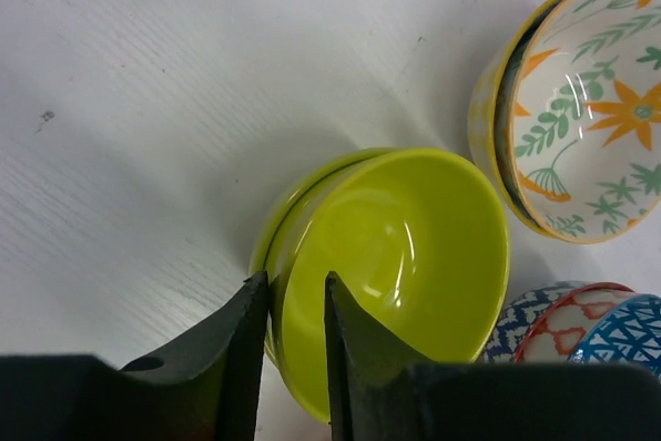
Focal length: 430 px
Tell me if the tool tip is pointed at the lime bowl @ (409, 222) with no more than 40 mm of miss. Answer yes or no.
no
fingertips to the blue patterned bowl @ (628, 336) under 500 mm? Answer yes or no.
yes
What's the horizontal offset of the floral bowl @ (583, 111) from the tool tip in this view? Tell me briefly.
164 mm to the right to line up with the floral bowl @ (583, 111).
The lime bowl @ (409, 222) — how far ahead of the fingertips along the approach axis? Tell me briefly.
Estimated 58 mm.
How far ahead of your fingertips is the floral bowl @ (583, 111), counting only the way the gripper faces? Tell me briefly.
135 mm from the fingertips.
